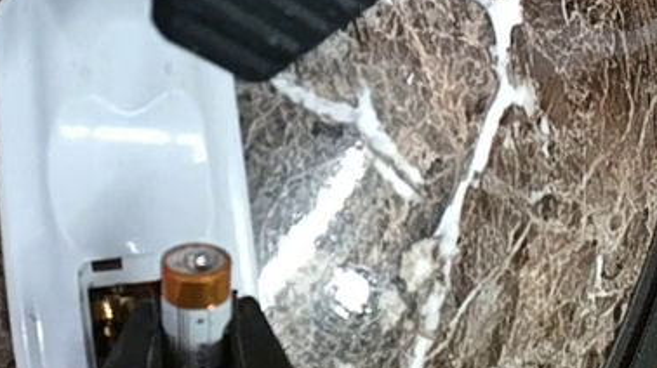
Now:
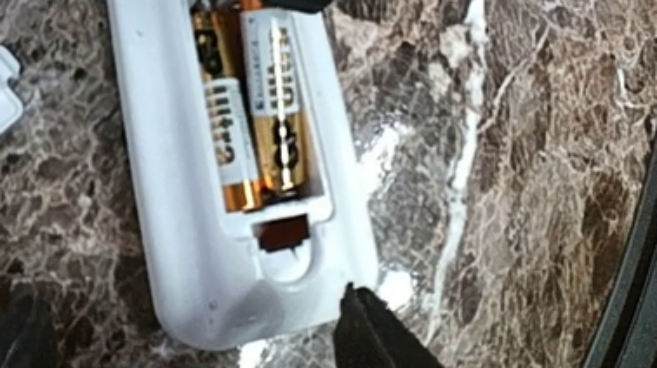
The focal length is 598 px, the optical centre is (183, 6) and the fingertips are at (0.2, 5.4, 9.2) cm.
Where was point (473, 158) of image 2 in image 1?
out of view
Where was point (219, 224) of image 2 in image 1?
out of view
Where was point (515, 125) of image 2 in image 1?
[469, 345]
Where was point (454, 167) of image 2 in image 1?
out of view
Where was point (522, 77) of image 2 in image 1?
[488, 289]
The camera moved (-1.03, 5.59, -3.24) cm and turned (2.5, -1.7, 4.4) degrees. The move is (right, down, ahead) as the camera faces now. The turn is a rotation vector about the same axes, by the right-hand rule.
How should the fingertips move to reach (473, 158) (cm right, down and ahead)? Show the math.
Match in image 1: out of view, so can't triangulate
Depth: about 15.0 cm
Right of the camera: about 8.1 cm
Down from the camera: about 4.3 cm
Offset = (right, down, depth) - fingertips = (8.1, 4.3, 15.0) - (0.2, 5.4, 9.2) = (7.9, -1.1, 5.8) cm
Between the fingers? no
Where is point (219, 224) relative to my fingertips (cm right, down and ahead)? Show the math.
Match in image 1: out of view, so can't triangulate
Depth: about 11.0 cm
Right of the camera: about 0.7 cm
Down from the camera: about 4.2 cm
Offset = (right, down, depth) - fingertips = (0.7, 4.2, 11.0) - (0.2, 5.4, 9.2) = (0.5, -1.2, 1.8) cm
Between the fingers? no
